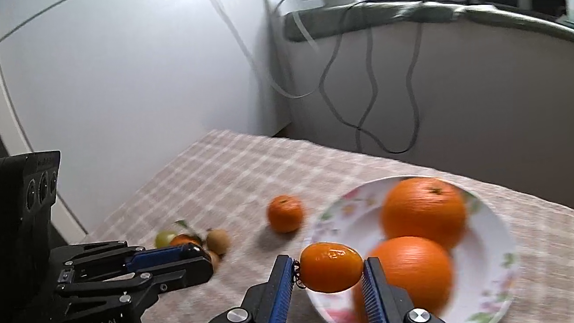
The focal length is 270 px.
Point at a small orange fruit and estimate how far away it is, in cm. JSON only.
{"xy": [331, 268], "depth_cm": 11.2}
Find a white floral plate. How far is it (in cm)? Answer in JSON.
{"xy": [485, 256], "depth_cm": 19.8}
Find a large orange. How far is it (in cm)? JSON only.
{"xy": [426, 208], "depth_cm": 19.4}
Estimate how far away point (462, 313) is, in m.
0.167
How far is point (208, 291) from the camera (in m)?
0.236
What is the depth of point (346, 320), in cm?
17.2
